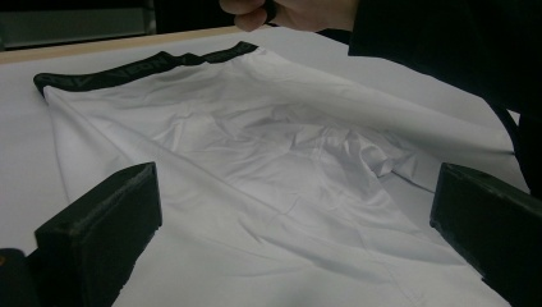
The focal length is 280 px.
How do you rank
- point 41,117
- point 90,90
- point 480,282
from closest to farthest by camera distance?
1. point 480,282
2. point 41,117
3. point 90,90

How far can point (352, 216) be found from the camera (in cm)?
21.6

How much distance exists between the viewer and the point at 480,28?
22.2 centimetres

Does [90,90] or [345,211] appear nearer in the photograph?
[345,211]

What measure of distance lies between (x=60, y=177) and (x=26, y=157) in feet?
0.122

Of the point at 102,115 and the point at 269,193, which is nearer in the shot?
the point at 269,193

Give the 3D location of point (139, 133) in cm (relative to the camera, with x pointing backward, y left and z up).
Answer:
(-25.3, 12.0, 1.8)

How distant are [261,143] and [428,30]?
7.09 inches

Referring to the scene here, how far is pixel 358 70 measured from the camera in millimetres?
494

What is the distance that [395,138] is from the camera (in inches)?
12.74

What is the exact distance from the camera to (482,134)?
14.60 inches

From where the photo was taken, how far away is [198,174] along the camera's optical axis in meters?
0.226

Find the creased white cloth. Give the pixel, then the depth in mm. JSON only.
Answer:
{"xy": [275, 159], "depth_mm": 257}

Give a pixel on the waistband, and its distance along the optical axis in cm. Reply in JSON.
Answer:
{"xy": [147, 63], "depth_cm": 34.5}

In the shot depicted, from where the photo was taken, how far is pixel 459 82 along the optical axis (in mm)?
251

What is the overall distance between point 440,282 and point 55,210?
0.261 meters

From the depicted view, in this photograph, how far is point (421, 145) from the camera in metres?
0.324

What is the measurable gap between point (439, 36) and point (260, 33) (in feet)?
1.331

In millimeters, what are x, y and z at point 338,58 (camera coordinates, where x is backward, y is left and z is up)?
(-529, -128, 182)
